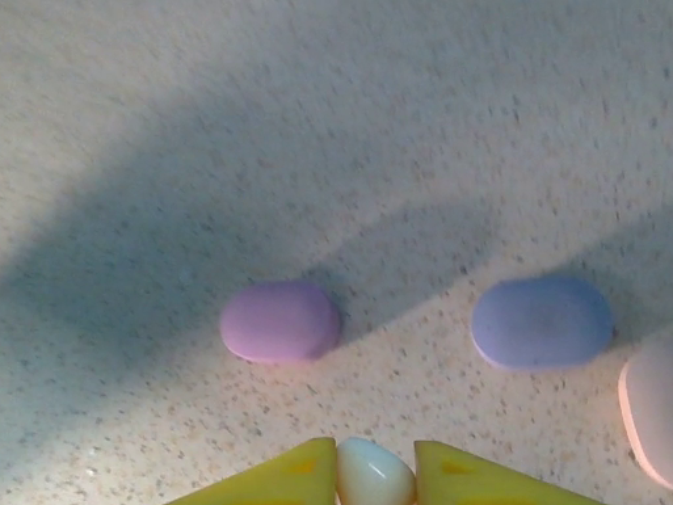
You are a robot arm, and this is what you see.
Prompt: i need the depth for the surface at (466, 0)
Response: It's about 32.8 cm away.

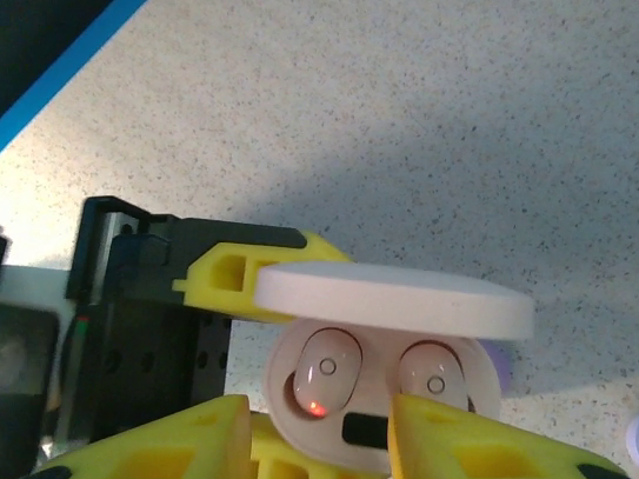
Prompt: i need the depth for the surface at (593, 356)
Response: It's about 28.9 cm away.

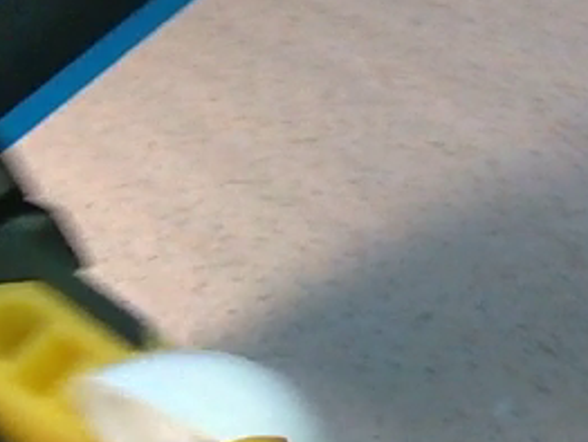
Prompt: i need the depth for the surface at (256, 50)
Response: It's about 62.9 cm away.

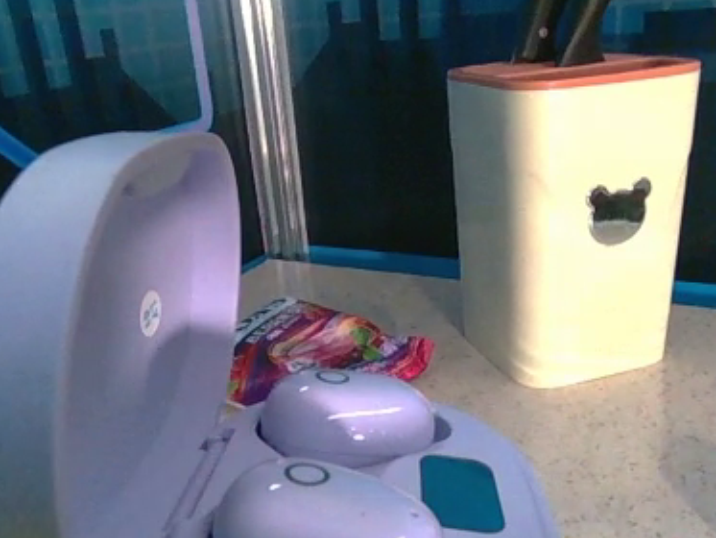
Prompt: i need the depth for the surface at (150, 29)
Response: It's about 69.3 cm away.

